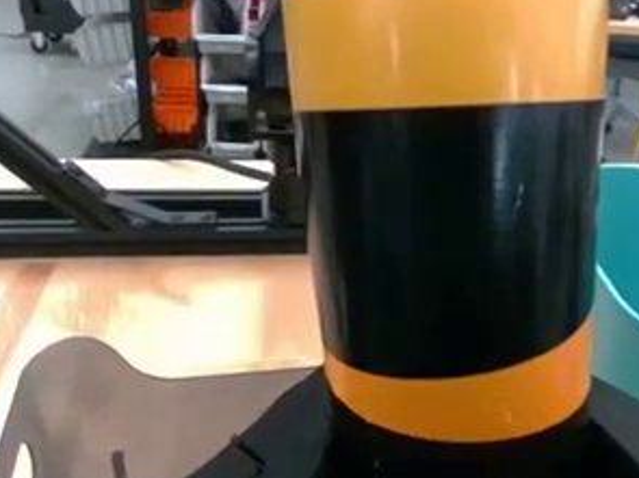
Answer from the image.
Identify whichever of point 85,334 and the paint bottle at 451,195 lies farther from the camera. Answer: point 85,334
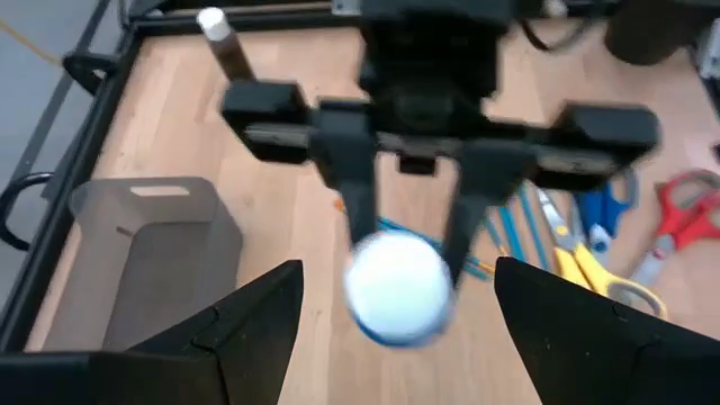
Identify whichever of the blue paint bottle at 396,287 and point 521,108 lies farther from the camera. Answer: point 521,108
